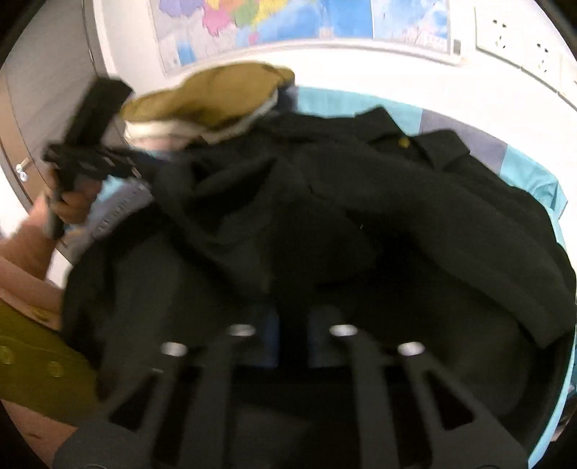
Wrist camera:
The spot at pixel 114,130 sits 1.002 meters from the camera.
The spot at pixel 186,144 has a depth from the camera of 0.315 meters.
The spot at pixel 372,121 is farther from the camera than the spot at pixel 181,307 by 0.113 meters.
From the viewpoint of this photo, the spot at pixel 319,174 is 0.177 meters away.
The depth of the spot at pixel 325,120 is 0.268 meters.
